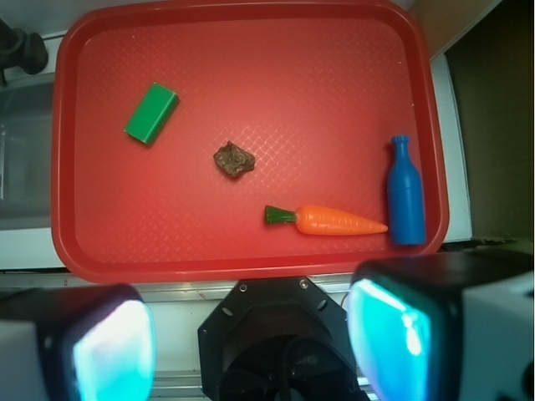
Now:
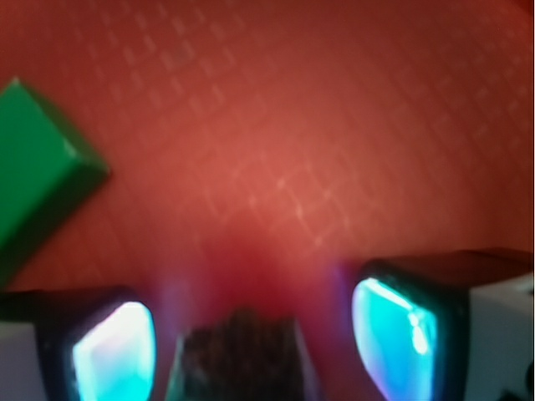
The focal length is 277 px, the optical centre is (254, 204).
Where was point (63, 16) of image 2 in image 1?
[149, 67]
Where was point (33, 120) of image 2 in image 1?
[161, 91]
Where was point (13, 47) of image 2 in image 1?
[136, 78]
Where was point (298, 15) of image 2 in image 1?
[211, 54]
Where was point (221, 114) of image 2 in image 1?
[199, 83]
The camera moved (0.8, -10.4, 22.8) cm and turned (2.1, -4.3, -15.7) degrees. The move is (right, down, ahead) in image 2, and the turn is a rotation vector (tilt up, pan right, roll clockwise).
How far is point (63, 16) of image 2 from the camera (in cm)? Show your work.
In image 1: (149, 67)
Lens distortion: too large to triangulate
Estimated depth ≈ 7.3 cm
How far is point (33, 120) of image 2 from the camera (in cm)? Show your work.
In image 1: (161, 91)
Lens distortion: too large to triangulate
Estimated depth ≈ 5.5 cm
